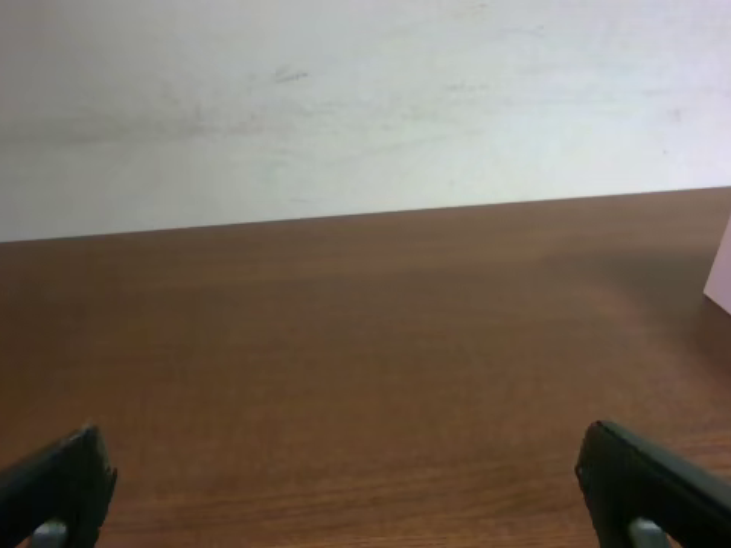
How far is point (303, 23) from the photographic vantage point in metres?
0.522

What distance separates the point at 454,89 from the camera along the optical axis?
566mm

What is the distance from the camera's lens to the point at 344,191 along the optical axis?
0.618 meters

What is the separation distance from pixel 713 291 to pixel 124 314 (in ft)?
1.734

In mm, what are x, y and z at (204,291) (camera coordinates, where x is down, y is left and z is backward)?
(17, 160, -487)

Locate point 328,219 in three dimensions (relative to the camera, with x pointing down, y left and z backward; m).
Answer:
(-0.068, 0.048, -0.623)

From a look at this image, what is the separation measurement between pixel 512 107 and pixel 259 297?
364 mm

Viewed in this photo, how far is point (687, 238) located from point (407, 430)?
0.401 metres

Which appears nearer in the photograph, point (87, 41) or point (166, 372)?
point (166, 372)

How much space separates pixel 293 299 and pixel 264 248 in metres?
0.117

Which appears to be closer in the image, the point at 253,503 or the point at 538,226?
the point at 253,503

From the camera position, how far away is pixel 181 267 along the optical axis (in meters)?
0.535

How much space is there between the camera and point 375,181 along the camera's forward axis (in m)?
0.614

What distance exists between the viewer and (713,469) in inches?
11.29

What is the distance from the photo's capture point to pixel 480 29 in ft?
1.758

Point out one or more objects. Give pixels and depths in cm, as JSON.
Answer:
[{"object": "white wall", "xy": [320, 107], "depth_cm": 56.6}]

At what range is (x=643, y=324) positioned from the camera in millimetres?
406

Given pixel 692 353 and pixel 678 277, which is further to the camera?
pixel 678 277
